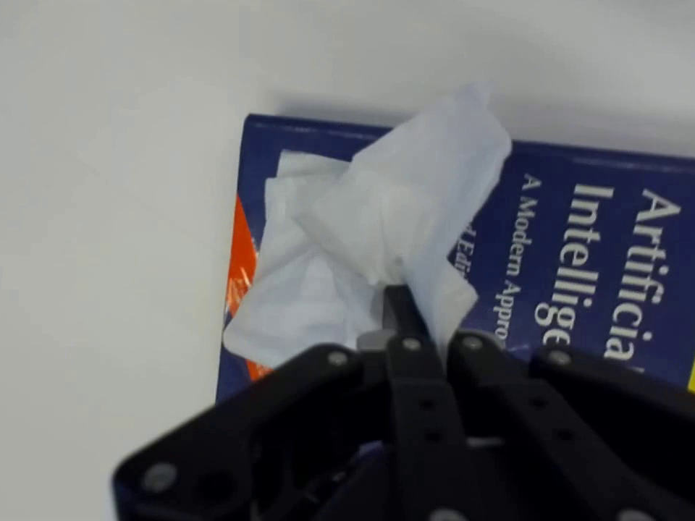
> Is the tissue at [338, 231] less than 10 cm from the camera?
No
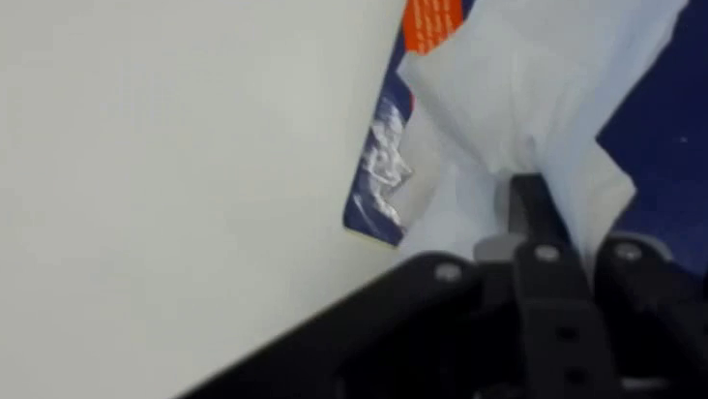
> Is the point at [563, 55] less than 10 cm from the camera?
No
